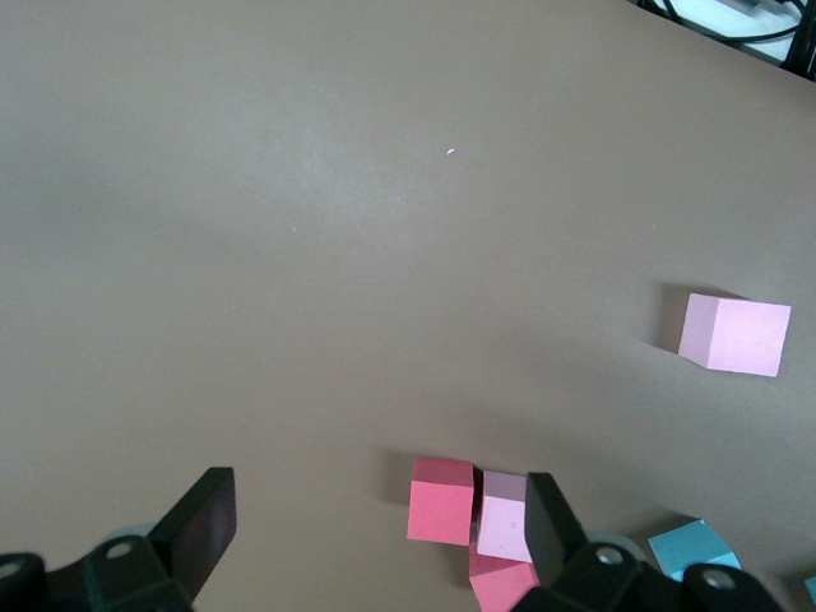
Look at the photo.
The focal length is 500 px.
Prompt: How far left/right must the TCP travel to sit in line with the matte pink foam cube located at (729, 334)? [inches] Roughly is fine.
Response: 11 in to the right

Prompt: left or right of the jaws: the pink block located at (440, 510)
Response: right

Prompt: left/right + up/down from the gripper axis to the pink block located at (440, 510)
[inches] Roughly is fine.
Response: 1 in to the right; 6 in down

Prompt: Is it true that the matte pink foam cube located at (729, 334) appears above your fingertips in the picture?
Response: yes

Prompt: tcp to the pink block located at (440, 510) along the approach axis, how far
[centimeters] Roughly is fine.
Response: 30 cm

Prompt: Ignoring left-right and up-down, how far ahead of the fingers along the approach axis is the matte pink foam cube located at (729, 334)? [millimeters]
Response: 266 mm

